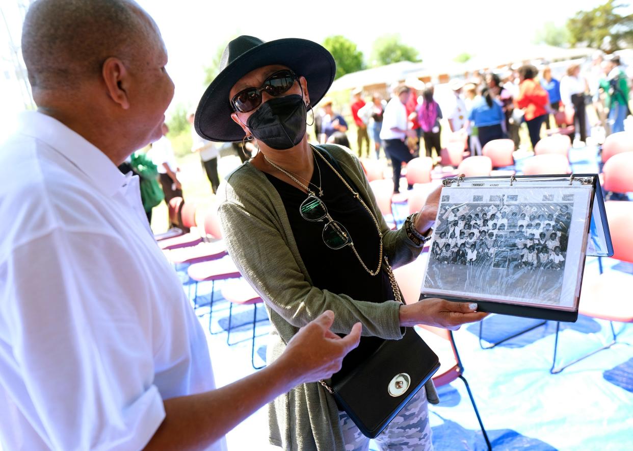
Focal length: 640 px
What's the distance to the surface at (131, 114) from the camera position? Use metres. A rough figure will do. Answer: About 0.93 meters.
What's the distance to the black face mask at (280, 122) from the camera position? Use metres. A rough figure will do. Answer: About 1.31 meters.
What's the distance to the dark sunglasses at (268, 86) from the camera position? Use metres. A rough figure will do. Answer: About 1.32 meters.
What's the distance to the gray cardigan sleeve at (283, 257) from the camera position? Use metres. A rough figure will do. Answer: About 1.22 meters.
